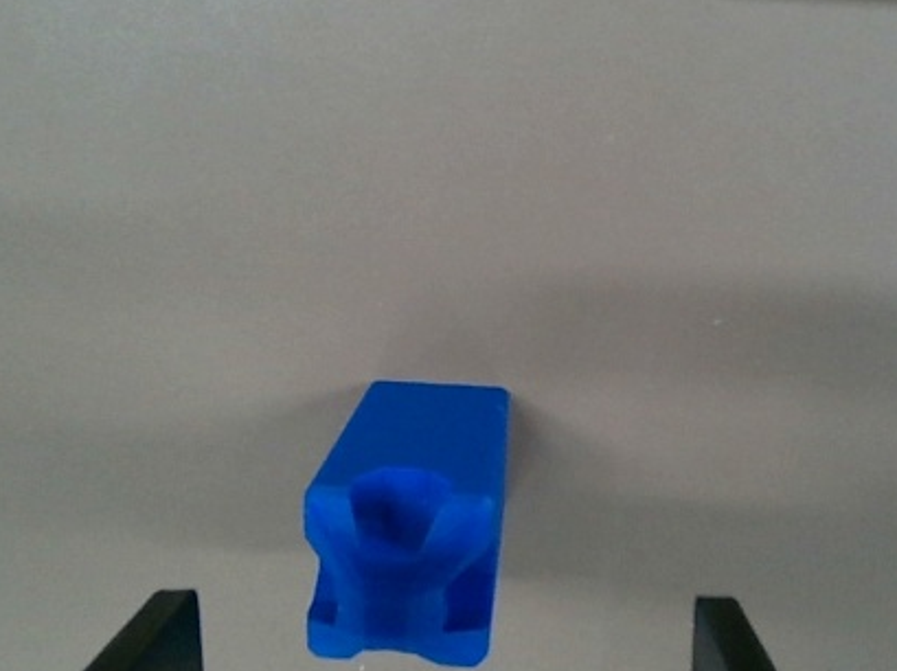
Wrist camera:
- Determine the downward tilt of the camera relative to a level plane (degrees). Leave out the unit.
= 74
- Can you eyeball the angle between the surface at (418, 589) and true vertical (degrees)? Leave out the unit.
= 80
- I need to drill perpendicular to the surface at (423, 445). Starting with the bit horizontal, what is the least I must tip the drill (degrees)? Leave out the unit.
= 1
